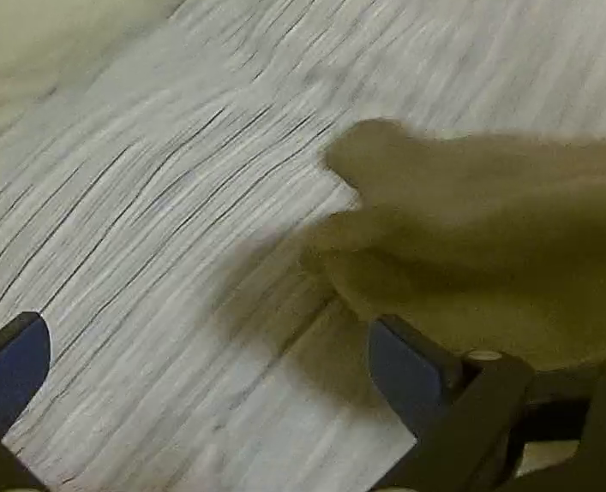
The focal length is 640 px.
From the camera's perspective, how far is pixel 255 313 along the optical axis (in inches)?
15.72

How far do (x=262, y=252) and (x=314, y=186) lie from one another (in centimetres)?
6.5

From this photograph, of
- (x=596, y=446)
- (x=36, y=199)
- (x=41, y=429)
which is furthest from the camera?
(x=36, y=199)

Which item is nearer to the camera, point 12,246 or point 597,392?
point 597,392

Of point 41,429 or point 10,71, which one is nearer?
point 41,429

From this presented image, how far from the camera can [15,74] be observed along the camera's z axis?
0.481 metres

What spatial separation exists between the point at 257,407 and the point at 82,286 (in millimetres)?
142

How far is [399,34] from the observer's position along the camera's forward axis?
500mm

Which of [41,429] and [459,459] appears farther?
[41,429]

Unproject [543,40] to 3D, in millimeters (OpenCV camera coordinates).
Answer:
(191, -153, 459)

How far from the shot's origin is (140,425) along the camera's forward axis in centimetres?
36.3

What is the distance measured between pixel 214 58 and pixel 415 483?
498 mm

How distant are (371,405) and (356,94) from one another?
243 millimetres

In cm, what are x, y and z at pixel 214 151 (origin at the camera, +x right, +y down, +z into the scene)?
(-6.5, -6.9, 46.9)

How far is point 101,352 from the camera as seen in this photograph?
386mm

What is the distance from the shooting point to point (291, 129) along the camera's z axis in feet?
1.583

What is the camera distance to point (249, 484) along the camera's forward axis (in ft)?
1.135

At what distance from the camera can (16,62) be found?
47.7cm

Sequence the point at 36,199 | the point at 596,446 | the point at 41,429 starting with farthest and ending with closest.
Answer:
the point at 36,199 → the point at 41,429 → the point at 596,446

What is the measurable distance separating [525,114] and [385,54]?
123 mm

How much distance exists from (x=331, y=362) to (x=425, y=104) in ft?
0.698

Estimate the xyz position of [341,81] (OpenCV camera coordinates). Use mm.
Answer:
(32, -128, 498)

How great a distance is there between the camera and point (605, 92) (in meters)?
0.434
